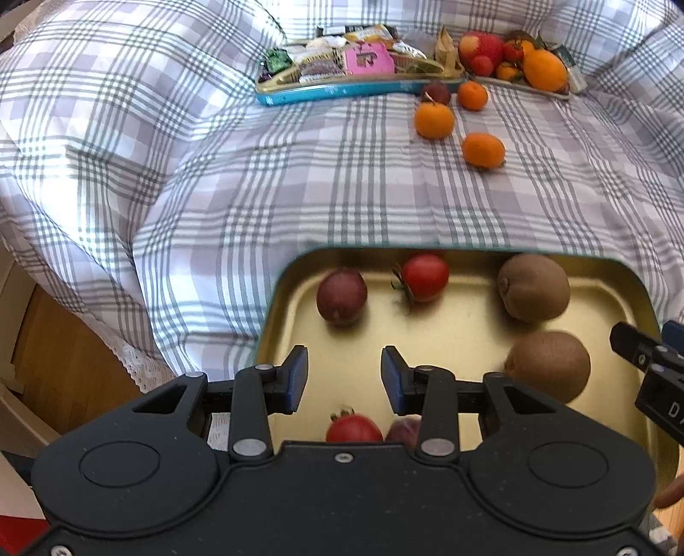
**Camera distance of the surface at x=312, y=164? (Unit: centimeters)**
30.8 centimetres

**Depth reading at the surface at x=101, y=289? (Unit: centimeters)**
32.2 centimetres

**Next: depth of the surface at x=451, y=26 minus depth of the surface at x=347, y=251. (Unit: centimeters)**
18.4 centimetres

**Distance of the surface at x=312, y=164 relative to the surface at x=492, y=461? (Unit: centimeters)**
30.5 centimetres

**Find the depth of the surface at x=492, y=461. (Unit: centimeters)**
5.2 centimetres

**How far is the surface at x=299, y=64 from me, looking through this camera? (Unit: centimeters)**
37.2 centimetres

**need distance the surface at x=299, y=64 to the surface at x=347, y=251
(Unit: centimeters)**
31.6 centimetres

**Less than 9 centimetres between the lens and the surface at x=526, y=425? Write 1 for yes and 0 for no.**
1

